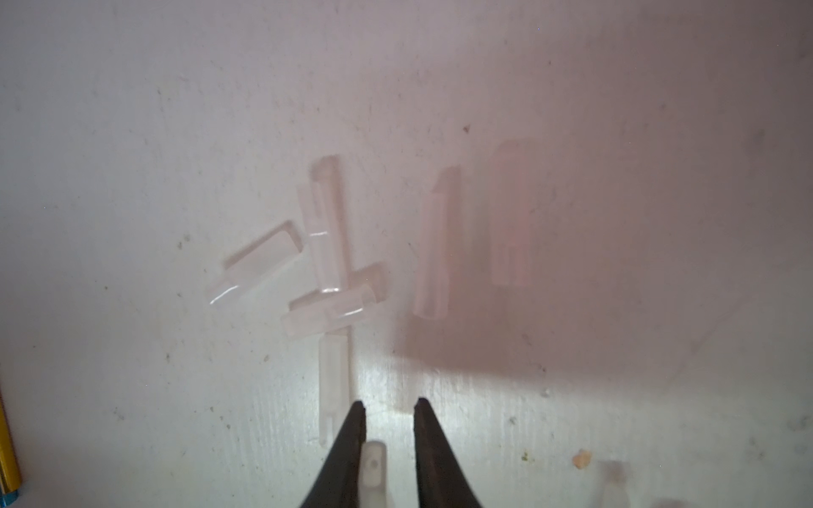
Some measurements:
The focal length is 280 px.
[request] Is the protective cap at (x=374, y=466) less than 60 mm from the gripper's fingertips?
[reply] yes
